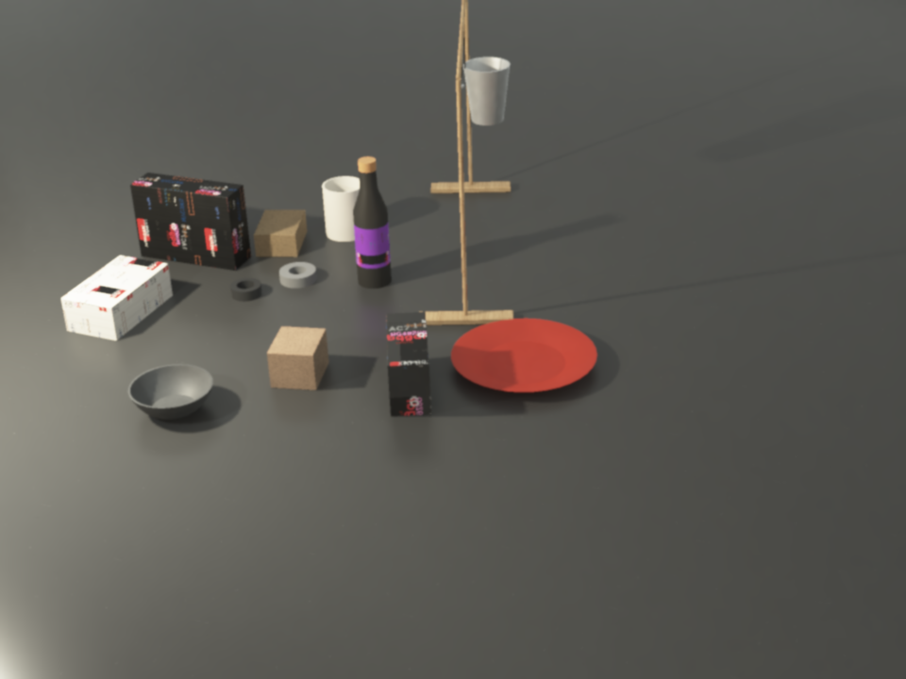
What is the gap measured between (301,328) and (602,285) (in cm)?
55.9

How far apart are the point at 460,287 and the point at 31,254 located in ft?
2.71

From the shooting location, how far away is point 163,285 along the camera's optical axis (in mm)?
2455

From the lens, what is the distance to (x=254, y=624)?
1.73 meters

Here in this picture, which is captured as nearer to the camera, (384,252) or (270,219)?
(384,252)

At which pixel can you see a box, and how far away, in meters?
(280, 233), 2.591 meters

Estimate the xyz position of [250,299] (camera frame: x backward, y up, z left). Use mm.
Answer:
(-2460, 70, 353)

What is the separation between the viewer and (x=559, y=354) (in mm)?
2261

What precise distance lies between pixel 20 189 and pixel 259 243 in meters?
0.65

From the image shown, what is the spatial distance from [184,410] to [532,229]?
0.86m

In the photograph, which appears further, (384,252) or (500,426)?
(384,252)

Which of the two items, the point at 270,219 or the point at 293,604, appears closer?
the point at 293,604

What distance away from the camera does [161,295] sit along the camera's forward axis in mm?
2455

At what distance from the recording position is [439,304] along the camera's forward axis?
7.972 feet

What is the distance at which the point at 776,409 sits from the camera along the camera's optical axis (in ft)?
6.91

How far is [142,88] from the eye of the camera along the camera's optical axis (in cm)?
344.7

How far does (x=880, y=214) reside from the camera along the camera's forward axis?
8.819 ft

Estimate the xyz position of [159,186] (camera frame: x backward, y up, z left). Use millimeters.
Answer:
(-2546, 276, 528)
